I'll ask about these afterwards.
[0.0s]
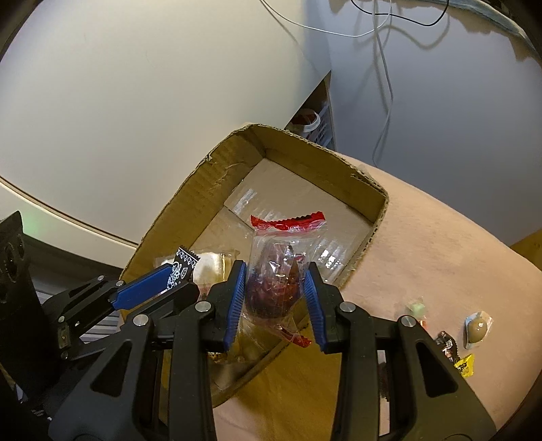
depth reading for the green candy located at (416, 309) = 14.1 cm.
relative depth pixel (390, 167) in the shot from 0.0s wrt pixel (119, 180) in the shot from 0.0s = 47.6 cm.
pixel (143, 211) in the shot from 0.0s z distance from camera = 25.2 cm.
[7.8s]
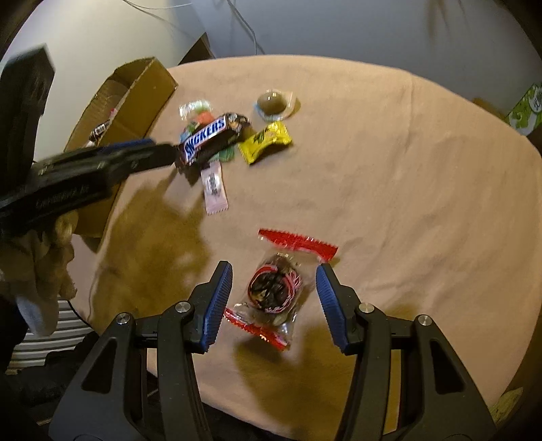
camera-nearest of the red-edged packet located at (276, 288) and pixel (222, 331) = The red-edged packet located at (276, 288).
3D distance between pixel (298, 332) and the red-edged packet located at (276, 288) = 5.1 cm.
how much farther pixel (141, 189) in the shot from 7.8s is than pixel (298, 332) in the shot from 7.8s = 6.4 cm.
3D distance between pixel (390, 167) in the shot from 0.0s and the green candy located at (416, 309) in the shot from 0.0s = 67.8 cm.
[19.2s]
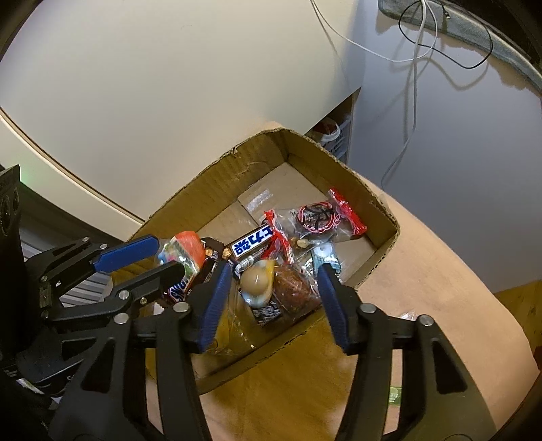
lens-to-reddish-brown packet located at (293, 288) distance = 15.9 cm.
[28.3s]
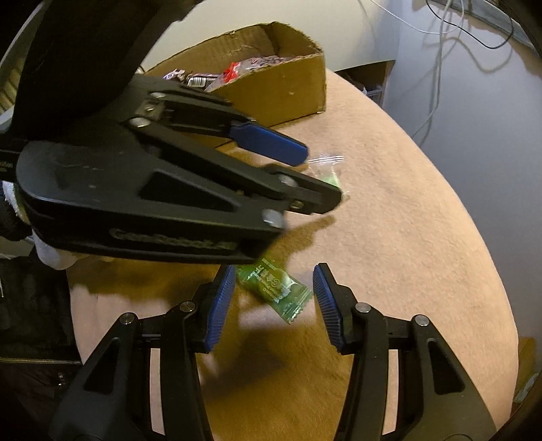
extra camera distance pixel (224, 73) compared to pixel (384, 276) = 6.9 cm.
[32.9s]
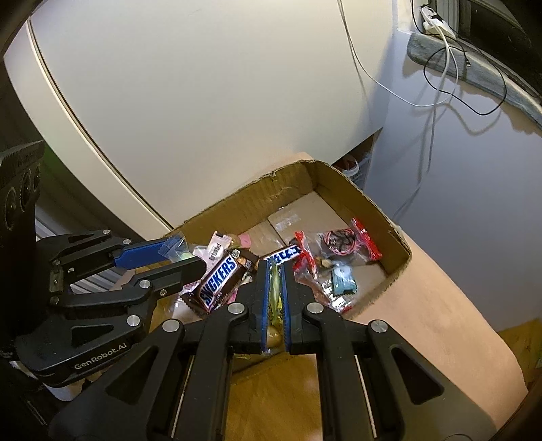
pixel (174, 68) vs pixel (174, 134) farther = Pixel (174, 134).
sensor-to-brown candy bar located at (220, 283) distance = 17.7 cm.
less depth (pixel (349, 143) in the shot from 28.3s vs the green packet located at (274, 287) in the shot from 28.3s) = The green packet located at (274, 287) in the shot from 28.3s.
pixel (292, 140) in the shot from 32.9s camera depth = 34.9 cm.
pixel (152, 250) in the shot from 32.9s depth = 13.6 cm.
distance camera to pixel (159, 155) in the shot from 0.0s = 23.7 cm.
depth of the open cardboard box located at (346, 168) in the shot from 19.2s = 16.4 cm.
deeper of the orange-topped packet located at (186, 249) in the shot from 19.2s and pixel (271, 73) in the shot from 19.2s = Pixel (271, 73) in the shot from 19.2s.
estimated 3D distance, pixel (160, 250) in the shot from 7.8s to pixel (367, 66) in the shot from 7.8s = 30.3 cm.
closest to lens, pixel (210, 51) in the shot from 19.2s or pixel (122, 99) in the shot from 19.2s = Pixel (122, 99) in the shot from 19.2s.
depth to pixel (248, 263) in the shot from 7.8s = 16.6 cm.
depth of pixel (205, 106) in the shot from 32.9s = 21.6 cm.
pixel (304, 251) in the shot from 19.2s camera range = 18.6 cm.
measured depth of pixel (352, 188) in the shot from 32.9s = 20.7 cm.
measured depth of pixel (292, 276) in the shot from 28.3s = 12.5 cm.
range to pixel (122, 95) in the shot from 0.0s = 15.5 cm.
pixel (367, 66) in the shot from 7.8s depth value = 17.7 cm.
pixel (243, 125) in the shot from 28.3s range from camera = 11.2 cm.
